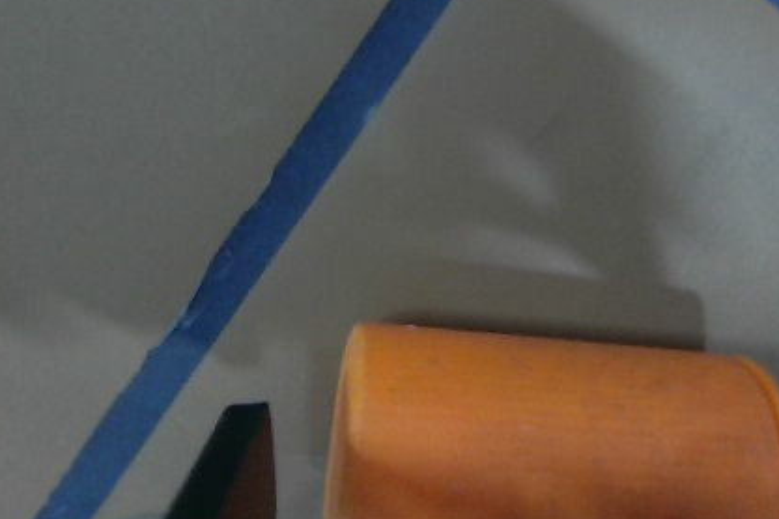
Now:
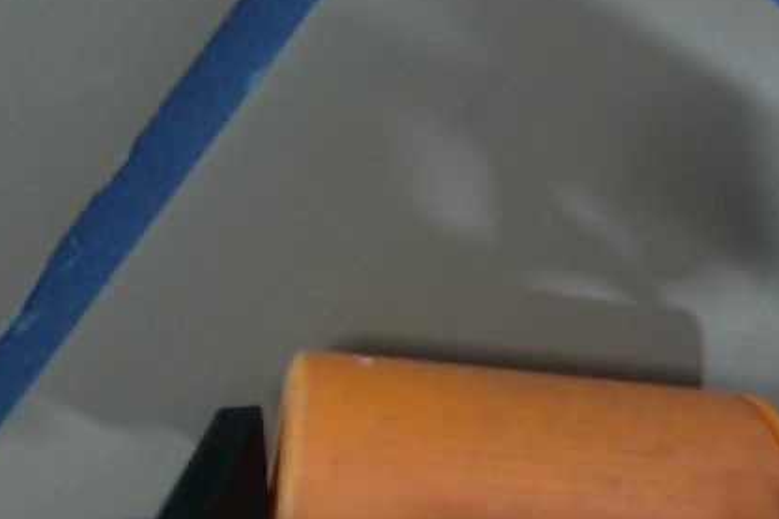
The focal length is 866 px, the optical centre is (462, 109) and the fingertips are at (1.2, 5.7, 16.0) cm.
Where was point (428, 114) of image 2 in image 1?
[512, 135]
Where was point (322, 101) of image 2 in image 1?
[424, 128]
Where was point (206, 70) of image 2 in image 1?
[331, 107]
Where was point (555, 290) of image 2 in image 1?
[602, 277]
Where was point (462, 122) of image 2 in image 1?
[540, 140]
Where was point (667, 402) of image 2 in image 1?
[665, 356]
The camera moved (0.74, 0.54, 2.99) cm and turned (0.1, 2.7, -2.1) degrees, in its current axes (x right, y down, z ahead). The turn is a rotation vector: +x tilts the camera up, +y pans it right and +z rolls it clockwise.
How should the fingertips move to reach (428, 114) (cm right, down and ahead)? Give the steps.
Match in image 1: (512, 135)
Lens distortion: small
Corrected for the turn = (512, 135) rotated by (-0.1, -2.7, 2.1) degrees = (470, 138)
Parallax in x = 470 - 428 = 42 px
Pixels from centre = 470 - 462 = 8 px
Depth = (focal length * move right - pixels from centre * move ahead) / parallax = (866 * 0.74 - 8 * 2.99) / 42 = (640.84 - 23.92) / 42 = 616.92 / 42 = 14.7 cm
Right of the camera = (x - centre x) * depth / focal length = (428 - 462) * 14.7 / 866 = -0.6 cm
Down from the camera = (y - centre y) * depth / focal length = (114 - 109) * 14.7 / 866 = 0.1 cm
From the fingertips = (right, down, depth) - fingertips = (-0.6, 0.1, 14.7) - (1.2, 5.7, 16.0) = (-1.8, -5.6, -1.3) cm
Would closing now pinch that exact spot? no
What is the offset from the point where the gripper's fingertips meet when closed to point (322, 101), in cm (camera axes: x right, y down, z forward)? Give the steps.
Match in image 1: (424, 128)
Lens distortion: small
Corrected for the turn = (424, 128) rotated by (-0.1, -2.7, 2.1) degrees = (382, 127)
Parallax in x = 382 - 322 = 60 px
Pixels from centre = 382 - 462 = -80 px
Depth = (focal length * move right - pixels from centre * move ahead) / parallax = (866 * 0.74 - (-80) * 2.99) / 60 = (640.84 - (-239.2)) / 60 = 880.04 / 60 = 14.7 cm
Right of the camera = (x - centre x) * depth / focal length = (322 - 462) * 14.7 / 866 = -2.4 cm
Down from the camera = (y - centre y) * depth / focal length = (101 - 109) * 14.7 / 866 = -0.1 cm
From the fingertips = (right, down, depth) - fingertips = (-2.4, -0.1, 14.7) - (1.2, 5.7, 16.0) = (-3.6, -5.8, -1.3) cm
Would closing now pinch that exact spot? no
